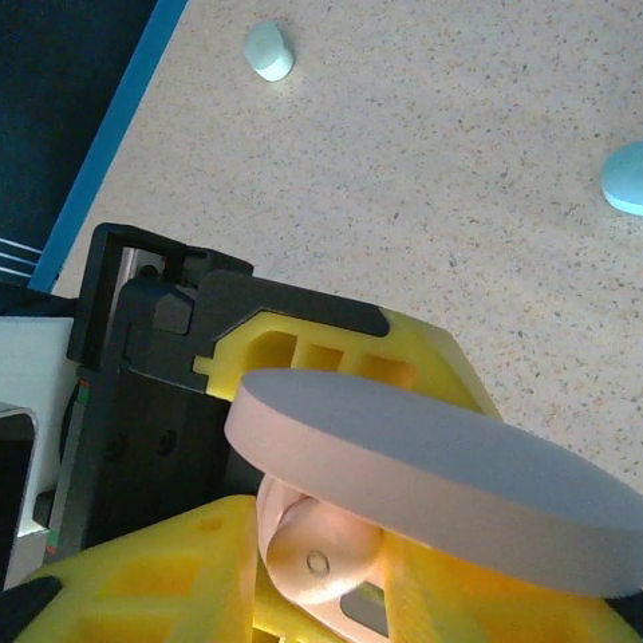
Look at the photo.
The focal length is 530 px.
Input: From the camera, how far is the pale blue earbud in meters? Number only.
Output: 0.494
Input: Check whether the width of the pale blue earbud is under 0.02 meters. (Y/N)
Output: N
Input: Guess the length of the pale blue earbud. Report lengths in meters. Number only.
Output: 0.057
